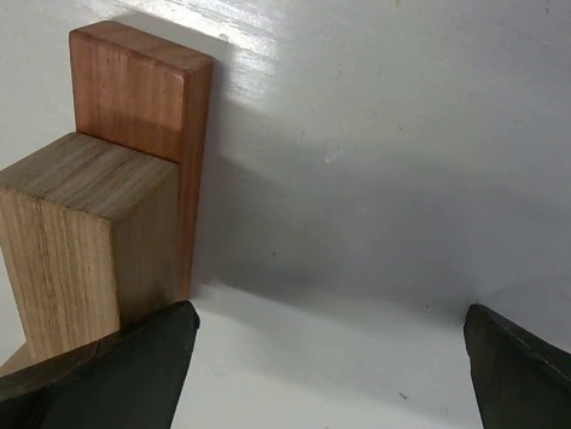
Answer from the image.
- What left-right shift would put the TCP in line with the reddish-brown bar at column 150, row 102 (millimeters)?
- It's 41 mm to the left.
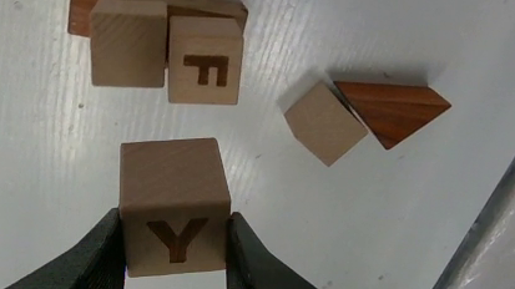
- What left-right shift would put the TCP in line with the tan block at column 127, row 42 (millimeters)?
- It's 22 mm to the left.
